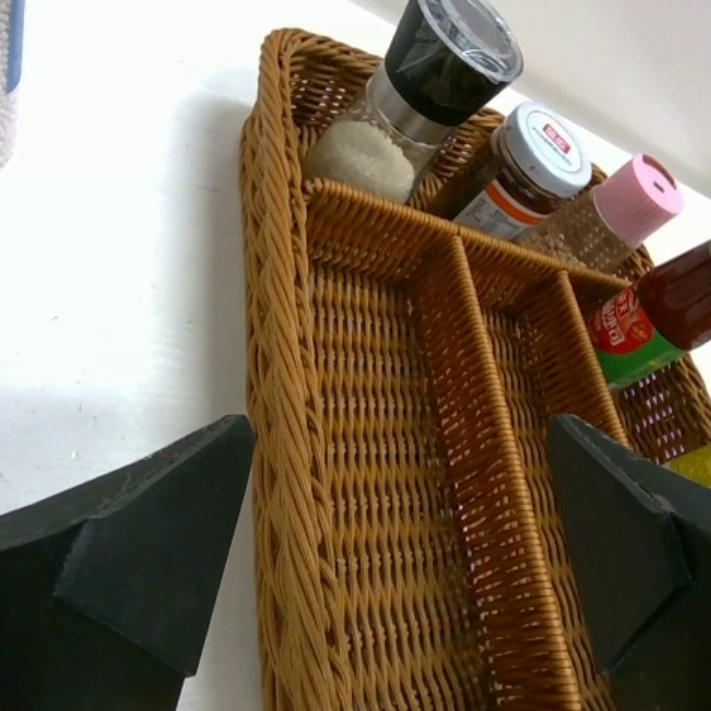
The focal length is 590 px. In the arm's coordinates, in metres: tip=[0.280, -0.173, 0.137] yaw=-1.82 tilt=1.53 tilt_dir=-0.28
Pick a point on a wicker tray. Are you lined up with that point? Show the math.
Wicker tray: at (418, 346)
Spot straight below the gripper: (295, 510)
Offset right in the picture ≈ 0.077 m
Offset up in the picture ≈ 0.130 m
Picture right, in the arm's axes = (cos(yaw), sin(yaw)) = (cos(-1.82), sin(-1.82)) = (-0.247, -0.969)
Picture up, in the arm's axes = (-sin(yaw), cos(yaw)) = (0.969, -0.247)
Move = offset right × picture right + offset up × picture up = 0.077 × (-0.247, -0.969) + 0.130 × (0.969, -0.247) = (0.107, -0.107) m
New position = tip + move = (0.280, -0.173) + (0.107, -0.107) = (0.387, -0.280) m
Distance to move = √(0.107² + (-0.107)²) = 0.151 m
Lined up (within 0.02 m)? 0.151 ≥ 0.02, so no
